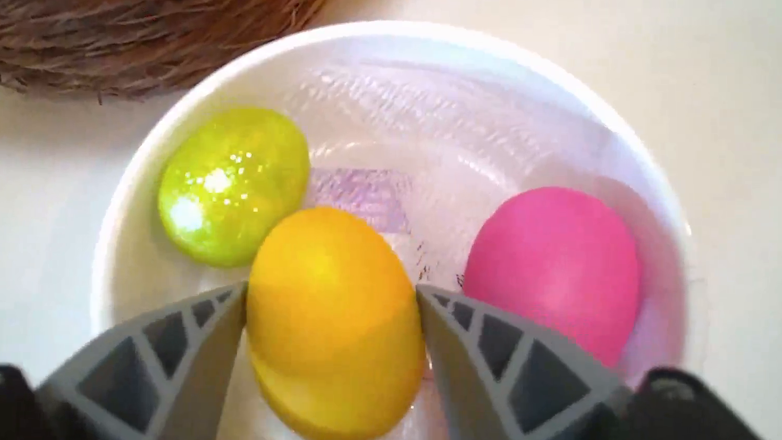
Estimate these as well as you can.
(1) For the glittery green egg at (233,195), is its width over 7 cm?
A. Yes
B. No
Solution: B
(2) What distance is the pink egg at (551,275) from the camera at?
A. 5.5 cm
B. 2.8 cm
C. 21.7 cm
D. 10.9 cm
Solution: D
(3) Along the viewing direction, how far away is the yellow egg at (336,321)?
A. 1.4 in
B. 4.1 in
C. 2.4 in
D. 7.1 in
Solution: B
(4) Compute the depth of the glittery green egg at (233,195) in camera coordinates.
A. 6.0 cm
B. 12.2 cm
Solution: B
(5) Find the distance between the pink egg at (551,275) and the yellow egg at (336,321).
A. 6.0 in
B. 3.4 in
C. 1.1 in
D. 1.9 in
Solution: D
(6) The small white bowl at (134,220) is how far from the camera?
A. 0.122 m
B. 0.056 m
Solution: A
